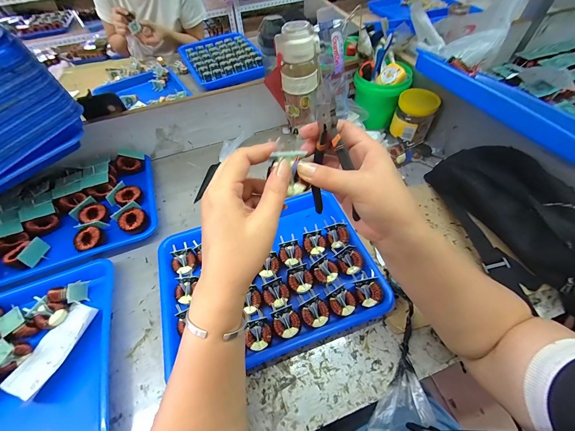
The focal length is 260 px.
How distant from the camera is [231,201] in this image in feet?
0.676

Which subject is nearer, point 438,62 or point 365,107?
point 438,62

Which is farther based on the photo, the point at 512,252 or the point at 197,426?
the point at 512,252

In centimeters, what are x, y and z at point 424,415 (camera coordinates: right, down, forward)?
(16.3, 23.8, 30.9)

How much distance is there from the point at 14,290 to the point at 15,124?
0.264 meters

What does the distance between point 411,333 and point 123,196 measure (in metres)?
0.579

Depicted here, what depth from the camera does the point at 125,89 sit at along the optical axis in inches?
32.98

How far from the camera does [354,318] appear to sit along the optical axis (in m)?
0.384

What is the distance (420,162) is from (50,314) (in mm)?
739

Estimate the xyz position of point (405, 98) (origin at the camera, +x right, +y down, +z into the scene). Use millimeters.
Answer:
(256, -255, 563)

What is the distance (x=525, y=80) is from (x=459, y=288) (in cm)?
68.6

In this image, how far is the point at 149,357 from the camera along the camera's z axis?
1.246 ft

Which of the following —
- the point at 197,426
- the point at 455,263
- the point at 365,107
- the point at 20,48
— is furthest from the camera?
the point at 365,107

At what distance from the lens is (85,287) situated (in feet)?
1.410

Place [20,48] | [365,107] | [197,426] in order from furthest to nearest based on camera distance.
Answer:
[365,107]
[20,48]
[197,426]

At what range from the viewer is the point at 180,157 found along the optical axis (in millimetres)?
643

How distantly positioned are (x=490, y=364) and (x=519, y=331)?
0.047 m

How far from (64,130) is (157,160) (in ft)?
0.660

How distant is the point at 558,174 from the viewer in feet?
1.284

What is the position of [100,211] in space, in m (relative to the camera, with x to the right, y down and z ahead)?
(-0.368, -0.007, 0.510)

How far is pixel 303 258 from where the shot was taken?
44.3 centimetres

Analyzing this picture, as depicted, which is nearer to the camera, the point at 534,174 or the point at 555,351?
the point at 555,351

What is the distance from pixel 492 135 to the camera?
47.7 centimetres
